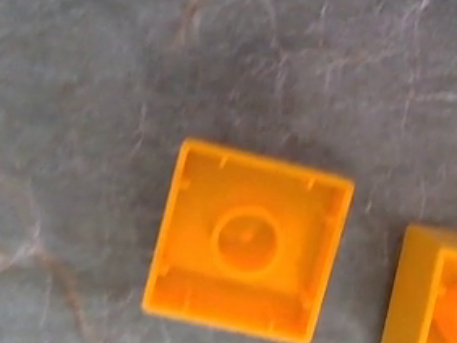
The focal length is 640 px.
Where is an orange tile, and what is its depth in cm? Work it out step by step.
Pixel: (250, 232)
Endpoints: (163, 224), (331, 266)
Span in the image = √((331 - 163)² + (266 - 224)²) = 173 px
True span ≈ 3.2 cm
Distance = focal length × true span / span in the image = 640 × 3.2 / 173 = 11.8 cm
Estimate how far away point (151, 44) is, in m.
0.122
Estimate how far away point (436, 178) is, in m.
0.131
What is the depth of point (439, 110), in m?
0.129
